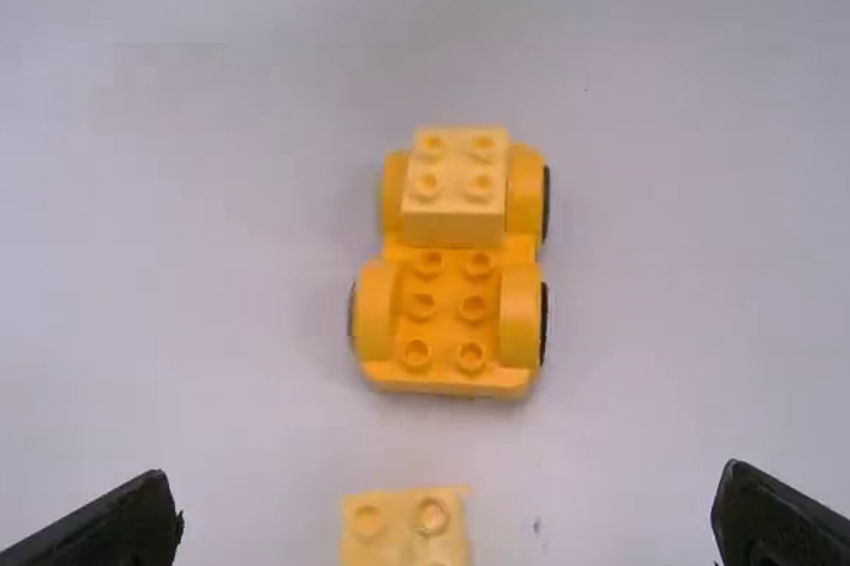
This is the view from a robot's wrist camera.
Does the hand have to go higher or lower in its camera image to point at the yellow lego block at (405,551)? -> down
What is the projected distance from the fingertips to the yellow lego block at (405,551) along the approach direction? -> approx. 3.0cm
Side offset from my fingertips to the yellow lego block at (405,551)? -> left by 1.0cm
